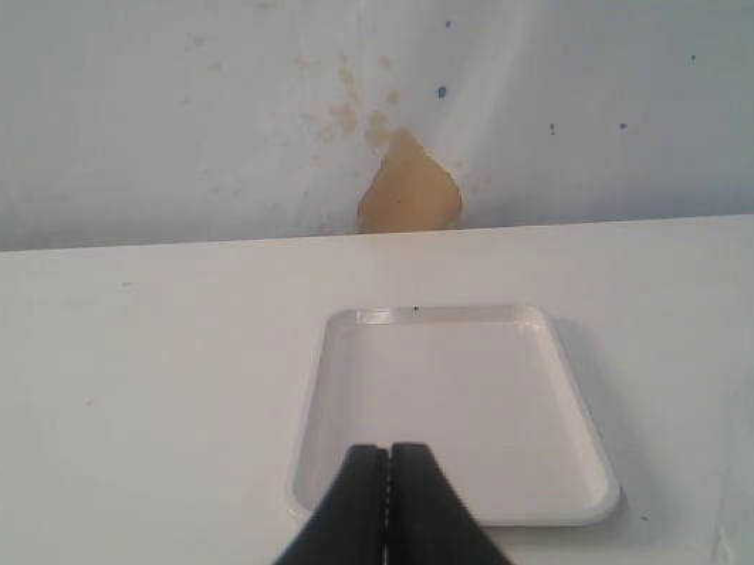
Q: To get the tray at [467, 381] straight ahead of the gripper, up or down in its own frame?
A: down
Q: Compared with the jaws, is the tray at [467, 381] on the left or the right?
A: right
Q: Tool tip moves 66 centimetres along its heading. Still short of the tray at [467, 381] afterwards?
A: no
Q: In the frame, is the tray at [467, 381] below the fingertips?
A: no
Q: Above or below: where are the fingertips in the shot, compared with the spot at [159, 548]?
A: above
